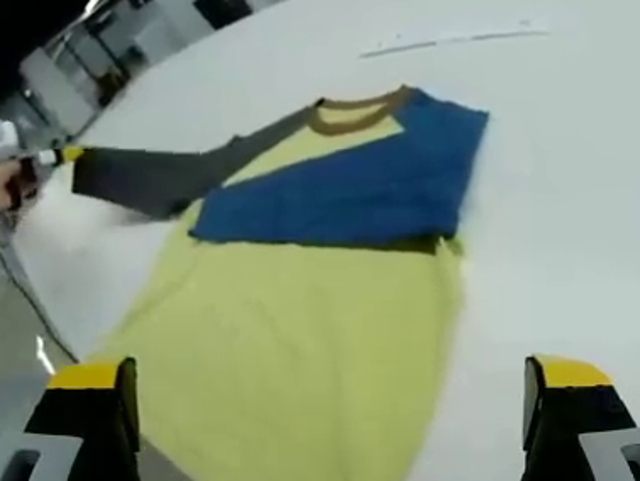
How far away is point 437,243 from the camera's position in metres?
0.254

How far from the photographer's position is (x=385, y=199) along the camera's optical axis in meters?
0.302

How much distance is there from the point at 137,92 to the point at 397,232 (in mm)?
1540

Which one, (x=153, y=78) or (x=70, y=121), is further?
(x=70, y=121)

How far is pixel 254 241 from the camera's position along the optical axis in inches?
14.13

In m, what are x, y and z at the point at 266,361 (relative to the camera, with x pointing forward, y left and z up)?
(0.270, 0.042, -0.096)

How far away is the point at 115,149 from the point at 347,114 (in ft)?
1.251

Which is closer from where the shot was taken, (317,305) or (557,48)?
(317,305)

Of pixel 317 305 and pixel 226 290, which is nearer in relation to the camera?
pixel 317 305

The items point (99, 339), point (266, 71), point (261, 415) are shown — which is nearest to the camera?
point (261, 415)

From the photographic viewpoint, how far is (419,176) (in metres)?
0.298

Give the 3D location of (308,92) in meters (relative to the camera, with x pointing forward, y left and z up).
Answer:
(0.507, 0.017, 0.222)

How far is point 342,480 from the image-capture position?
0.188m

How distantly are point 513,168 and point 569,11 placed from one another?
330mm

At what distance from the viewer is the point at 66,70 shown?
4398 mm

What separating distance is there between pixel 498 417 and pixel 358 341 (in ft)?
0.359

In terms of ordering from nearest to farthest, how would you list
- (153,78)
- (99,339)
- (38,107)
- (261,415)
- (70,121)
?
1. (261,415)
2. (99,339)
3. (153,78)
4. (38,107)
5. (70,121)

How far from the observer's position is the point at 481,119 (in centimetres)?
30.1

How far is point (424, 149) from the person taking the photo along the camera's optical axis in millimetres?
315

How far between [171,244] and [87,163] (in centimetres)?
24.6

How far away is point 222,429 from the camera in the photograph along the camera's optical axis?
248mm

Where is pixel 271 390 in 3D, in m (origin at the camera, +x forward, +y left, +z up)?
(0.252, 0.036, -0.113)

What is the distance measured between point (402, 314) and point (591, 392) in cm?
16.9
